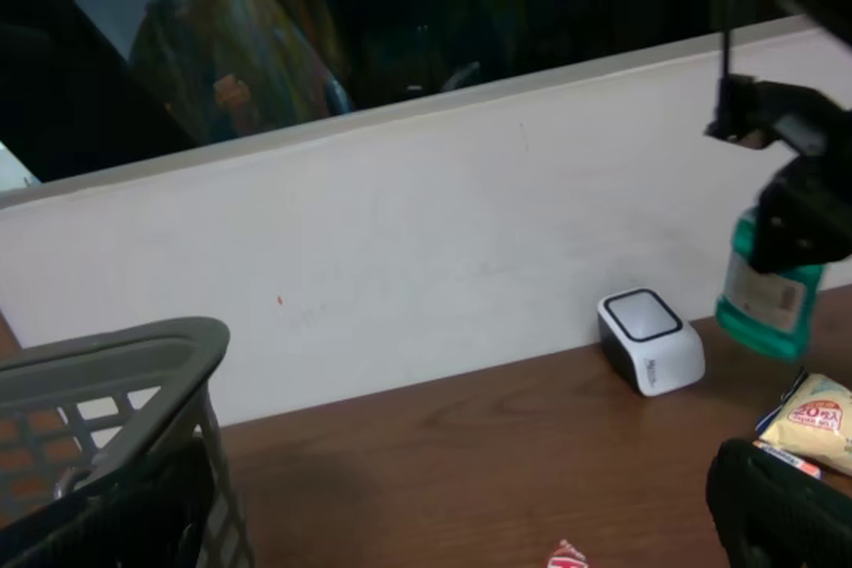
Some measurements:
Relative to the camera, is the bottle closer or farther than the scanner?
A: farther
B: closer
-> B
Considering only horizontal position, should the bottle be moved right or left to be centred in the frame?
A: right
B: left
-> B
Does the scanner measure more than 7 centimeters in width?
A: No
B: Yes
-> B
